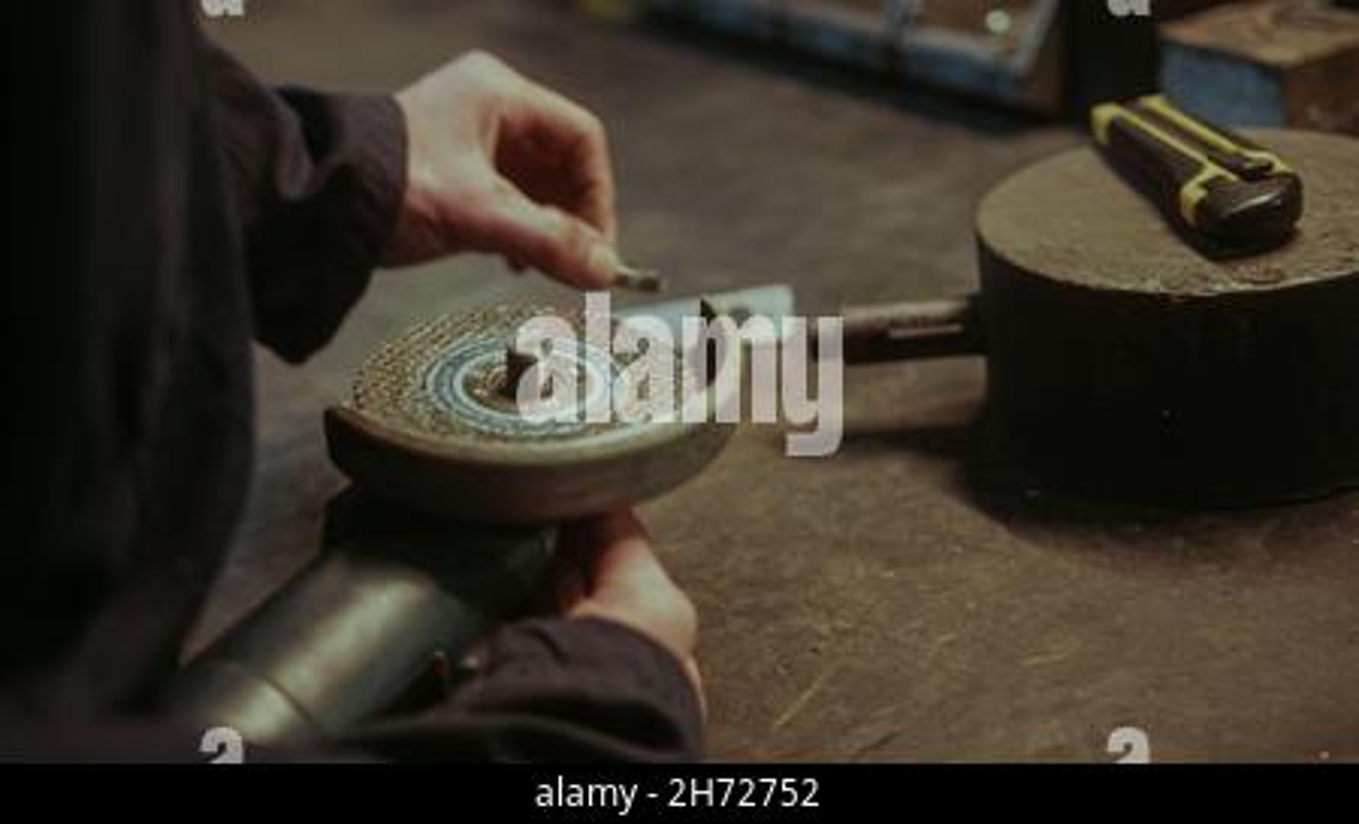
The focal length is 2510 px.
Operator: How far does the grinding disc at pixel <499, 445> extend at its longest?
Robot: A ruler laid along the grinding disc at pixel <499, 445> would read about 13.0 cm.
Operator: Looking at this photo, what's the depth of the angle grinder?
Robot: Measured from the camera, the angle grinder is 80.2 cm away.
